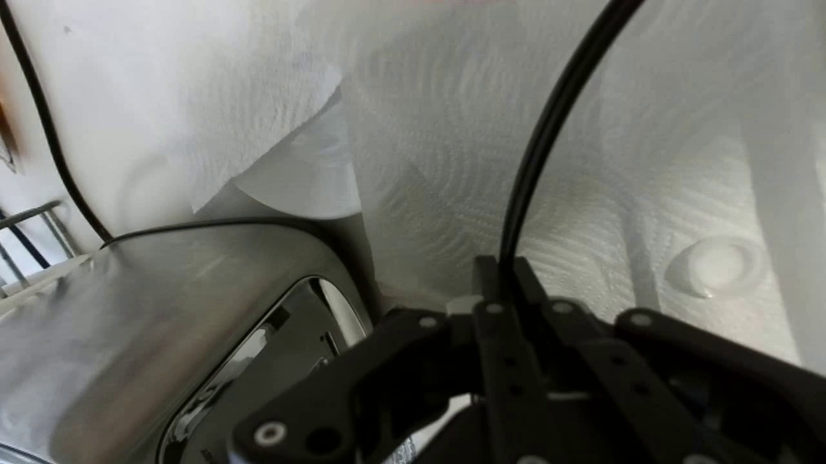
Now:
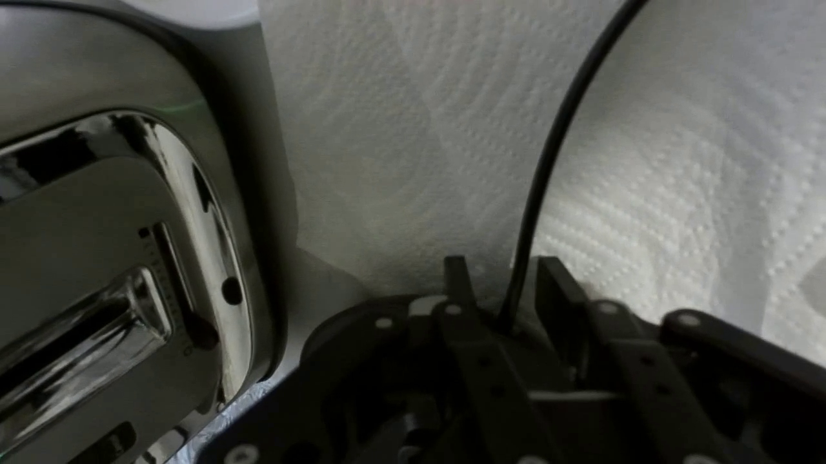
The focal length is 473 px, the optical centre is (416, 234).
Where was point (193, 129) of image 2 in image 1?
[335, 274]
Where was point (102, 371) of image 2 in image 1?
hidden
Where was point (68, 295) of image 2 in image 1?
[295, 381]
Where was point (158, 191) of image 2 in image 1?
[324, 314]
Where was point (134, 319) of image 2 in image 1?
hidden
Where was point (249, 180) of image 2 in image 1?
[365, 292]
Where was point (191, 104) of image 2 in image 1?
[331, 260]
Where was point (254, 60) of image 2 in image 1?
[359, 227]
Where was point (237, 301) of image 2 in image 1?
hidden
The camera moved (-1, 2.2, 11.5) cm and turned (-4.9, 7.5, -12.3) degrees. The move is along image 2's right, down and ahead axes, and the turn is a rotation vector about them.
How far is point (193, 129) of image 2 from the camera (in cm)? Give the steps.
In image 1: (335, 274)
Lens distortion: small
With the camera's turn undone = (335, 274) rotated by (4.9, -7.5, 12.3) degrees = (268, 209)
Disparity in y = 209 − 129 = 80 px
Pixels from centre = 209 − 234 = -25 px
Depth = (focal length × move down − pixels from centre × move ahead) / disparity = (473 × 2.2 − (-25) × 11.5) / 80 = (1040.6 − (-287.5)) / 80 = 1328.1 / 80 = 16.6 cm
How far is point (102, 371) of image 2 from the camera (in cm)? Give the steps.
In image 1: hidden, so can't triangulate
Depth by eye ≈ 15.6 cm
